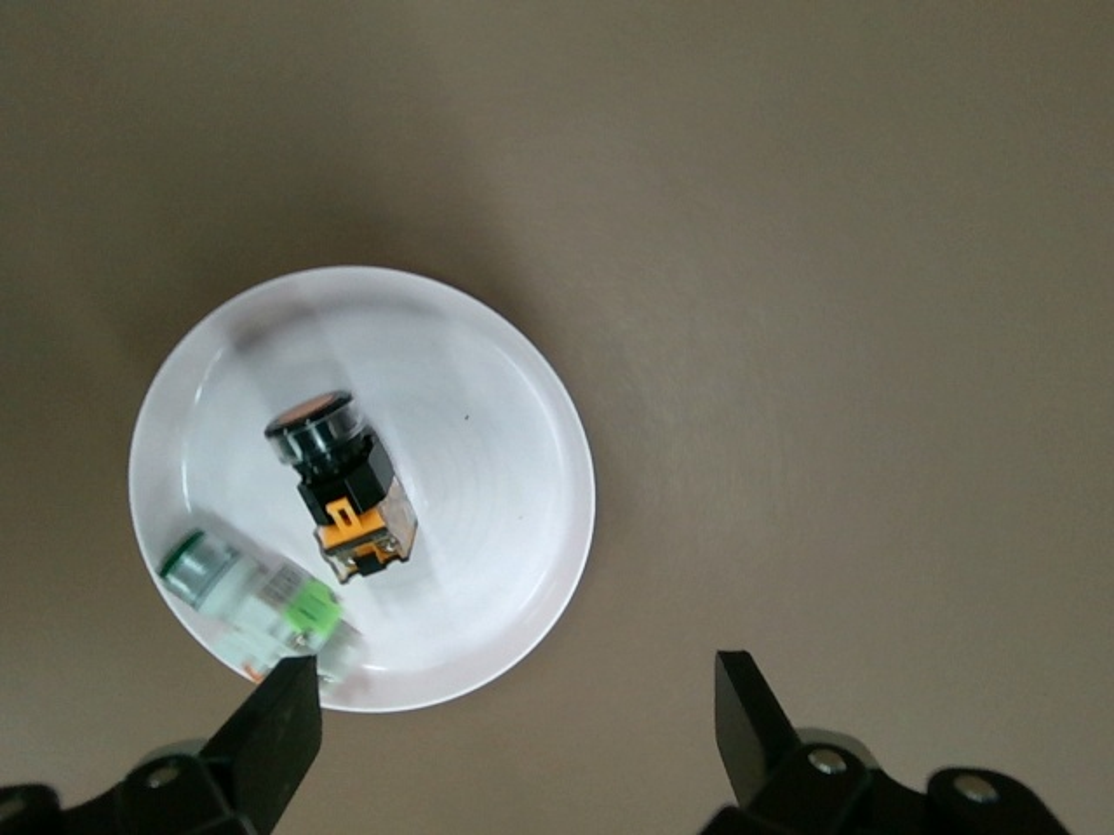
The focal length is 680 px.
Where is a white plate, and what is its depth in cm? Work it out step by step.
Location: (474, 416)
Edges: (153, 382), (576, 587)
Span in the image = √((576 - 153)² + (587 - 382)²) = 470 px
True span ≈ 18.5 cm
Distance = focal length · true span / span in the image = 680 · 18.5 / 470 = 26.8 cm
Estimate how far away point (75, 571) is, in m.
0.286
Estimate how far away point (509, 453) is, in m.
0.281
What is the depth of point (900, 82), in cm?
26.4
